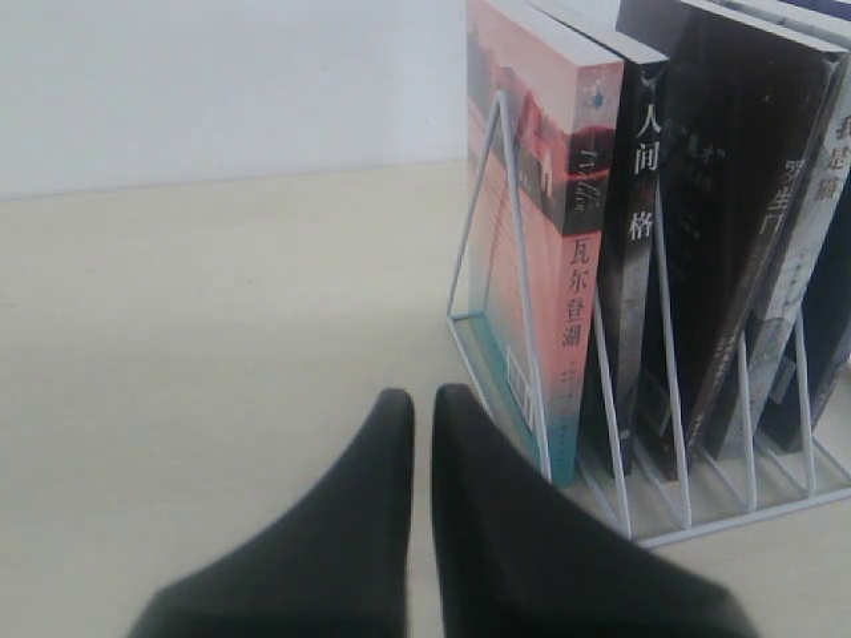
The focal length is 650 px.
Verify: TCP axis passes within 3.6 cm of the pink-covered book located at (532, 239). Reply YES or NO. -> NO
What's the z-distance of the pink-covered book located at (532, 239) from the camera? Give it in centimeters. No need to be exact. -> Roughly 31 cm.
